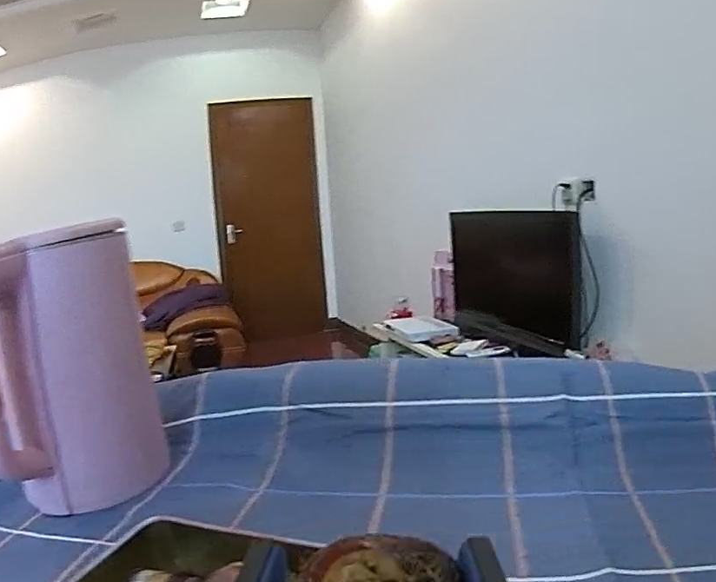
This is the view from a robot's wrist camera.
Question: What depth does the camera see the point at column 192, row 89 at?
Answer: 406.6 cm or so.

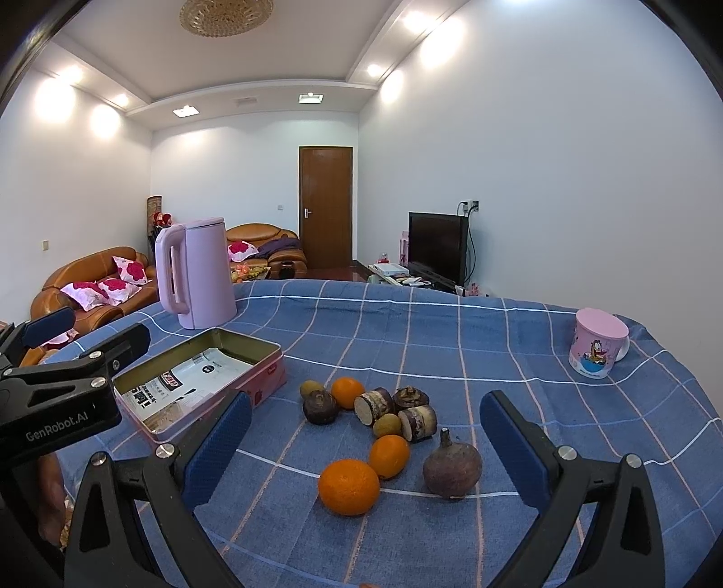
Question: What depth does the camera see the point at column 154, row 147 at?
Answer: 298.1 cm or so.

